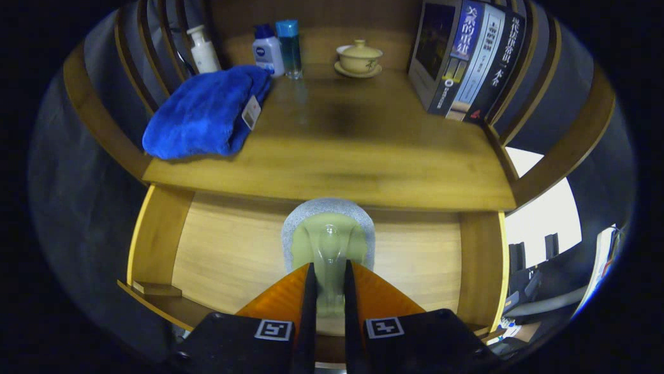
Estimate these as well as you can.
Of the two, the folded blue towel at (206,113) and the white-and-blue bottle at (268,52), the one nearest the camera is the folded blue towel.
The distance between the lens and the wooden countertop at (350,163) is 242mm.
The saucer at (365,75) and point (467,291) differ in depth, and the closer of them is point (467,291).
